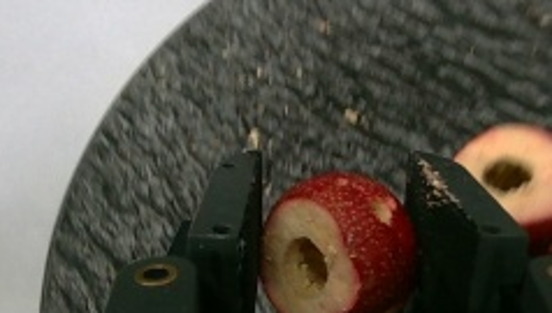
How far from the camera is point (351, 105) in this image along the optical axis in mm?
156

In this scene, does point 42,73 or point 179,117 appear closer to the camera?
point 179,117

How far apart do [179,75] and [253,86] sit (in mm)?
29

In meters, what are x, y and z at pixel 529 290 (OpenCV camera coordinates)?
(0.033, 0.018, 0.063)

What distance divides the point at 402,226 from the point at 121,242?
10.0cm

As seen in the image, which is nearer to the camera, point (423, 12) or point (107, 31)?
point (423, 12)

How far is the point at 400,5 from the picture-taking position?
165 mm

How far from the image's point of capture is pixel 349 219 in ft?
0.281

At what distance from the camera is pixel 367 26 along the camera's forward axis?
0.549 feet

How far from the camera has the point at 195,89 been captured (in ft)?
0.597

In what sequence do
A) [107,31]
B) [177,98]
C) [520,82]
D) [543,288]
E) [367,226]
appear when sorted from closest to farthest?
[543,288] < [367,226] < [520,82] < [177,98] < [107,31]

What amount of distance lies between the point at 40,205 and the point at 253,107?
4.12 inches

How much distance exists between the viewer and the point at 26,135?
0.245 meters

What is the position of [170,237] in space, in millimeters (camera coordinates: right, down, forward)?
(-32, 25, 156)

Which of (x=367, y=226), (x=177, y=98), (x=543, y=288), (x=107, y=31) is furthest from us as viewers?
(x=107, y=31)

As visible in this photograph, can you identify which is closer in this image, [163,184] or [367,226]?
[367,226]

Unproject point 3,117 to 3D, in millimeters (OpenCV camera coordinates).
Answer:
(-139, -20, 264)

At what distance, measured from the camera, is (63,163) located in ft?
0.725

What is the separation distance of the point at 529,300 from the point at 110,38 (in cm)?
24.3

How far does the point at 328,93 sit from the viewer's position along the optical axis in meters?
0.163

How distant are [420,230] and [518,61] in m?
0.074

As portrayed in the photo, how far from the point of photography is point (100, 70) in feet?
0.815

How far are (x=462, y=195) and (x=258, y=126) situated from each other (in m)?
0.097
